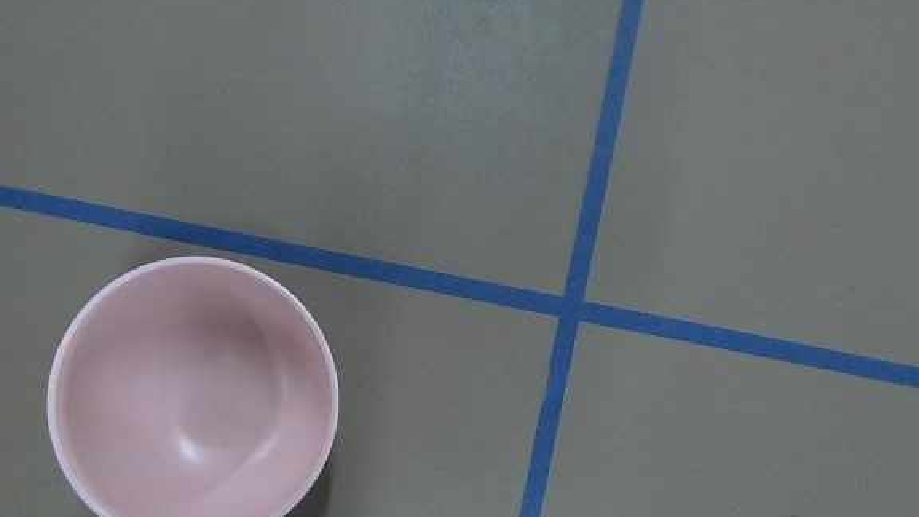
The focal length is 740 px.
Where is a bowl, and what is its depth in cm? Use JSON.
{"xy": [193, 388], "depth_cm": 36.8}
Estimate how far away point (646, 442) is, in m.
0.369
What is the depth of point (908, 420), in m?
0.367
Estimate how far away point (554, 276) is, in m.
0.370
